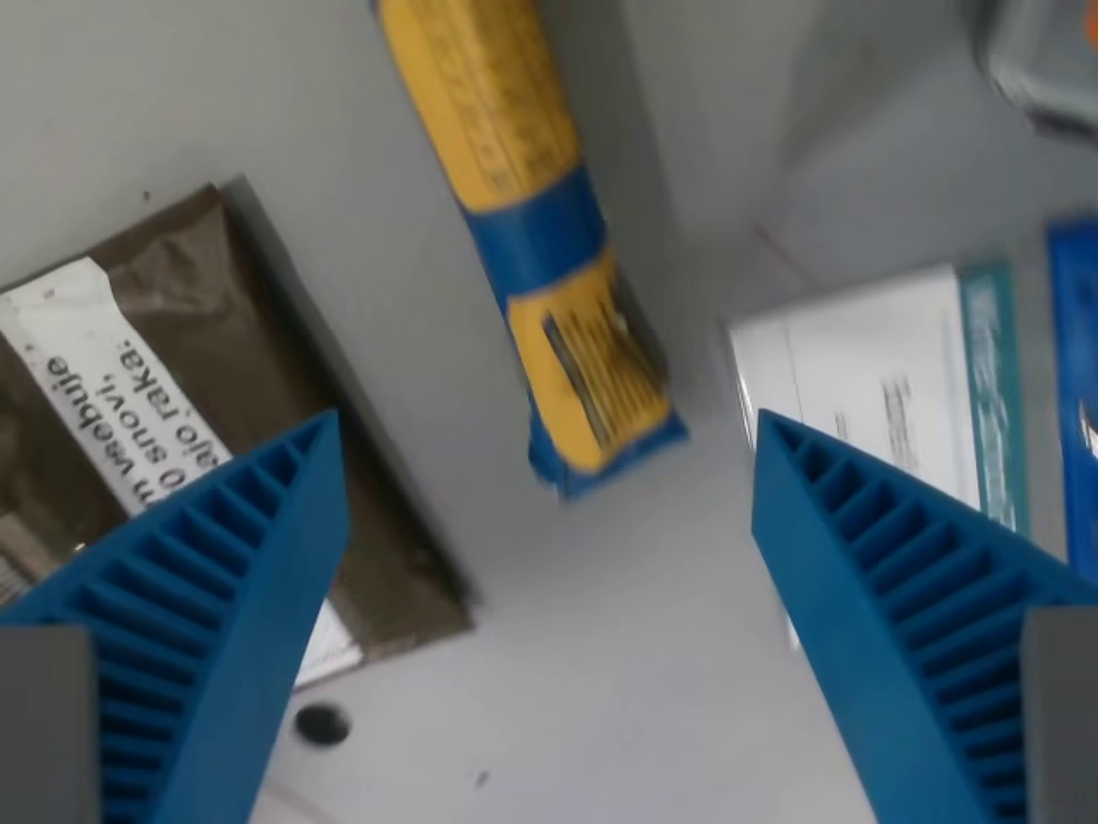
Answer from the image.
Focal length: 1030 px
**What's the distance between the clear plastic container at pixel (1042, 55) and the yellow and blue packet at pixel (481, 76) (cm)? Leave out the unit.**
12.7

